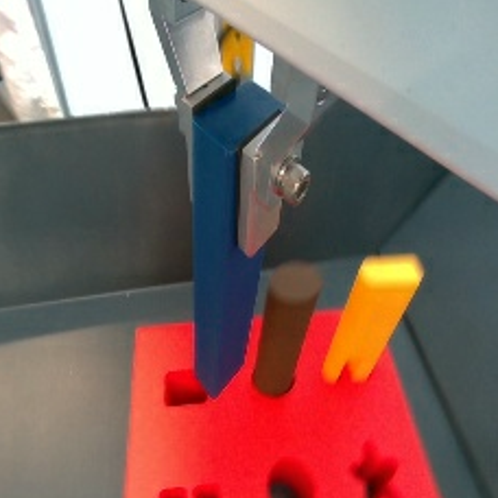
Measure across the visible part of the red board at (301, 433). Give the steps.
Actual size ≈ 23.0 cm
Edges: (129, 433), (416, 433)
Size in pixels = 416 − 129 = 287 px
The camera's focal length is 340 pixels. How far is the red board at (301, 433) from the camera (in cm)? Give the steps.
Depth = focal length × actual size / size in pixels = 340 × 23.0 / 287 = 27.2 cm
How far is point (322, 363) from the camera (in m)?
0.303
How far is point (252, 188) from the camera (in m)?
0.122
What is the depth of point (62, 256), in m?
0.369
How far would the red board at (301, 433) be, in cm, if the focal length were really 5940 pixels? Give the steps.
Depth = focal length × actual size / size in pixels = 5940 × 23.0 / 287 = 476.0 cm
